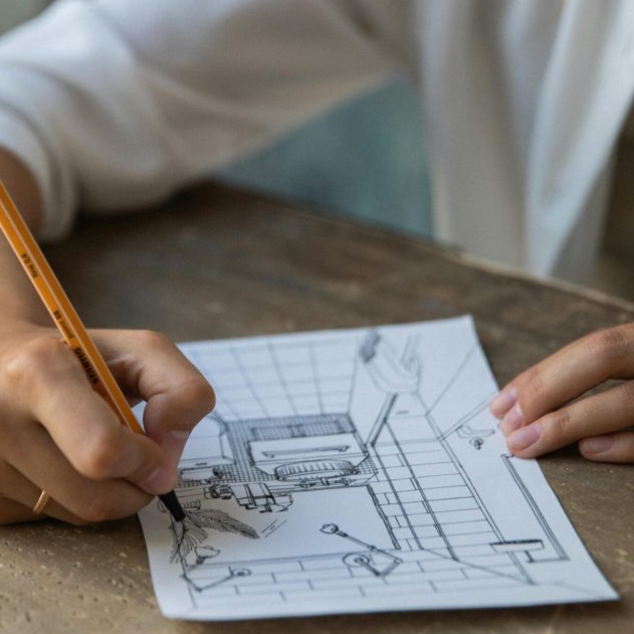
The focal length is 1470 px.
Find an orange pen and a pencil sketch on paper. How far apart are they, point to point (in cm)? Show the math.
Orange pen: pixel (25, 250), depth ~ 44.4 cm
Pencil sketch on paper: pixel (358, 483), depth ~ 46.5 cm
Gap across the image ~ 12.6 cm
Depth gap = 46.5 - 44.4 = 2.1 cm
Distance = sqrt(gap across the image**2 + depth gap**2) = sqrt(12.6**2 + 2.1**2) = 12.8 cm
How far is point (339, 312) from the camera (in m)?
0.580
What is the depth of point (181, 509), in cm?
45.0
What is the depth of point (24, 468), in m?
0.437
